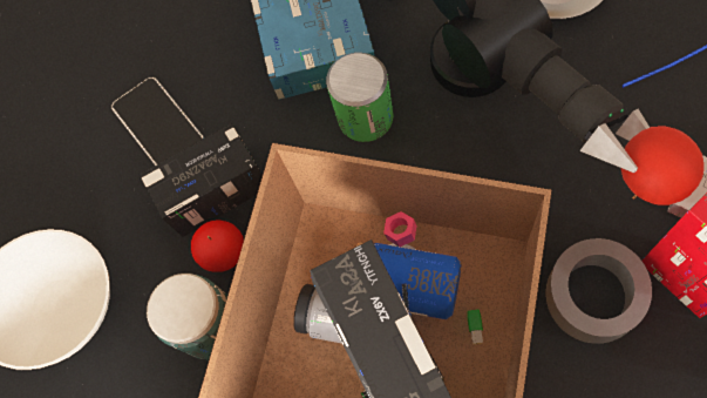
Q1. Please estimate how far the spot at pixel <619, 32> lies from the phone at <156, 121>.
(A) 43.6 centimetres
(B) 64.4 centimetres
(C) 95.1 centimetres
(D) 29.5 centimetres
A1. (B)

Q2. So how far away from us is the phone at <156, 121> in this picture?
(A) 199.9 centimetres
(B) 51.3 centimetres
(C) 101.3 centimetres
A2. (C)

Q3. Need depth of the spot at pixel <602, 335> from the camera.
(A) 117.3 centimetres
(B) 80.8 centimetres
A3. (B)

Q4. depth from camera for the spot at pixel <293, 75>
(A) 96.5 centimetres
(B) 205.1 centimetres
(C) 45.4 centimetres
(D) 435.8 centimetres
A4. (A)

